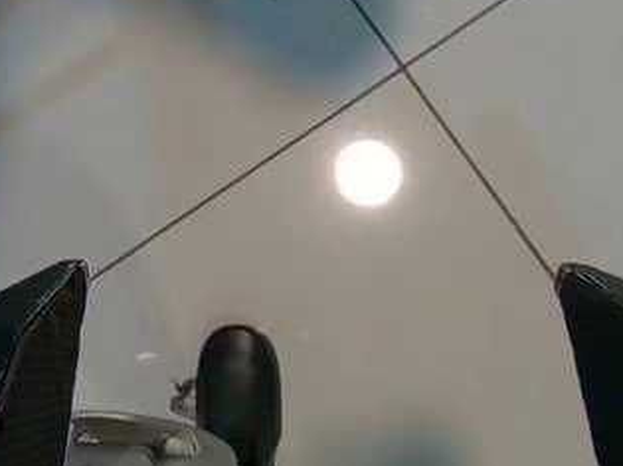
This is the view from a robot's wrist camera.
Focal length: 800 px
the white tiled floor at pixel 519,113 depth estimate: 63.7cm
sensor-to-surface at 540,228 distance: 62.8cm
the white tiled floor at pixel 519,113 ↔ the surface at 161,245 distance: 30.8cm
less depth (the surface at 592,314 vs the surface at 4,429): the surface at 4,429
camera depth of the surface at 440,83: 64.2cm
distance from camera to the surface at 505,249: 63.0cm
